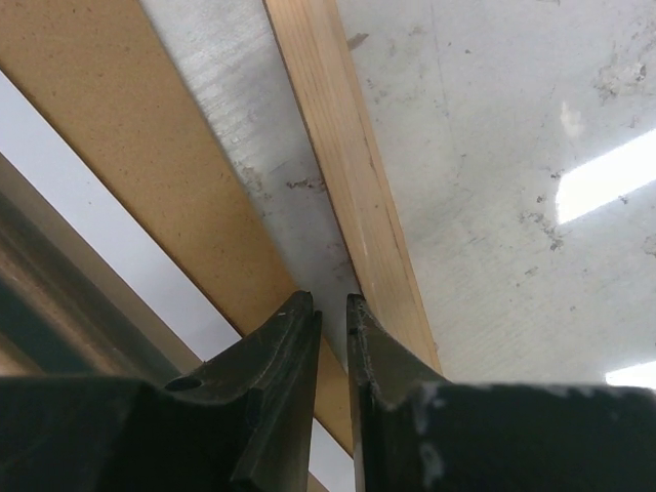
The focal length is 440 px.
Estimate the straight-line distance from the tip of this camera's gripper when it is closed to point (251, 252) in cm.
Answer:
3.1

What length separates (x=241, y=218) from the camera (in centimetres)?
14.8

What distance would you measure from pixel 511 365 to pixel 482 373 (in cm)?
1.3

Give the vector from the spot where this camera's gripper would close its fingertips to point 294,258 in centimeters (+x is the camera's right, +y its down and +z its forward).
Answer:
(-1.2, -1.4, 0.5)

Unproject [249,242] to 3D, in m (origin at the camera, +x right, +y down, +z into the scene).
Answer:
(-0.026, -0.001, 0.150)

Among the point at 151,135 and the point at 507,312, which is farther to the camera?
the point at 507,312

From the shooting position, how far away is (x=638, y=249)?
6.50 inches

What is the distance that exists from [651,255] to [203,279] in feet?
0.554

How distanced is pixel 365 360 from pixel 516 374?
0.383ft

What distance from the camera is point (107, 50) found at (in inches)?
5.09

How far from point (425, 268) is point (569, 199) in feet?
0.189

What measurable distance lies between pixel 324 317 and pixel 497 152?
0.275 feet

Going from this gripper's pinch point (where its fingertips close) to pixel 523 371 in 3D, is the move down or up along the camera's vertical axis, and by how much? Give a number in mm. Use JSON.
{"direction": "down", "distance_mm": 32}

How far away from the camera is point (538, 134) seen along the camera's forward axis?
0.491 ft

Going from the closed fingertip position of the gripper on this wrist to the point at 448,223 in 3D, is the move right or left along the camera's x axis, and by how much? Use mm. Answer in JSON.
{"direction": "right", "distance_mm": 42}

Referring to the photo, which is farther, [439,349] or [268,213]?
[439,349]

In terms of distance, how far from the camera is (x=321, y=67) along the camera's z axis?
12.7 cm

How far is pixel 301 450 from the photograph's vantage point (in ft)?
0.377

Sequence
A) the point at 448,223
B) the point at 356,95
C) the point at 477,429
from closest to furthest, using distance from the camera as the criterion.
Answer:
the point at 477,429, the point at 356,95, the point at 448,223

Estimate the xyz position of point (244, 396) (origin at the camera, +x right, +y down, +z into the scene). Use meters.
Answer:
(-0.012, 0.022, 0.065)

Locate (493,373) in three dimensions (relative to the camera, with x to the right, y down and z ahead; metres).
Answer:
(0.067, 0.052, 0.176)

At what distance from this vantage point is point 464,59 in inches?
5.54

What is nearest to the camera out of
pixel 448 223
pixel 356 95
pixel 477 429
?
pixel 477 429

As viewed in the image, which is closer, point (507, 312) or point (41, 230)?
point (41, 230)

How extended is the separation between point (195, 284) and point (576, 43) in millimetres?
150

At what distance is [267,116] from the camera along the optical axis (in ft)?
0.463

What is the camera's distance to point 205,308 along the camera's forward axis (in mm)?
154
